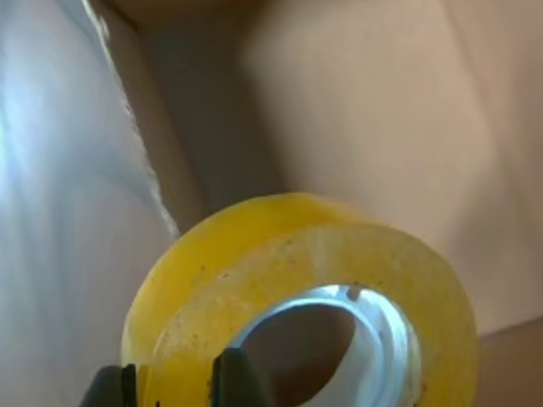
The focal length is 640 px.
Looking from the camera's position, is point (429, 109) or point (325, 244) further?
point (429, 109)

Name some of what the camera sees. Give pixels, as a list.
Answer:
- yellow tape roll (305, 347)

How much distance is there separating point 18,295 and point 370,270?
0.242m

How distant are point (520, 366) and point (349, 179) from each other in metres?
0.100

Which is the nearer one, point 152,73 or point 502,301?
point 152,73

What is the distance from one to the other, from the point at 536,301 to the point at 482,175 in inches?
2.38

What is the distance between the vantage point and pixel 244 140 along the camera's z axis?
0.293 m

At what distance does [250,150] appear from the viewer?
294mm

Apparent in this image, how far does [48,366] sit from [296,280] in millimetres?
242

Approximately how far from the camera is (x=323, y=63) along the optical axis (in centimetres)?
29.2

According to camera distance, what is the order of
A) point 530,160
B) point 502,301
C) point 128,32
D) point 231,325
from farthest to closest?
point 502,301
point 530,160
point 128,32
point 231,325

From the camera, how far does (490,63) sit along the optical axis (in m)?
0.272

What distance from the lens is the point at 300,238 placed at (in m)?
0.096

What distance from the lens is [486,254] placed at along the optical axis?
0.304 meters

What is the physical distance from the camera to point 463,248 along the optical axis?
0.303m

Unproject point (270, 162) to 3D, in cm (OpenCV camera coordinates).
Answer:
(-0.2, -1.9, 29.5)

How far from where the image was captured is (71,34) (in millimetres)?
285

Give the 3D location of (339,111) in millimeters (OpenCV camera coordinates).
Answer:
(29, -42, 295)
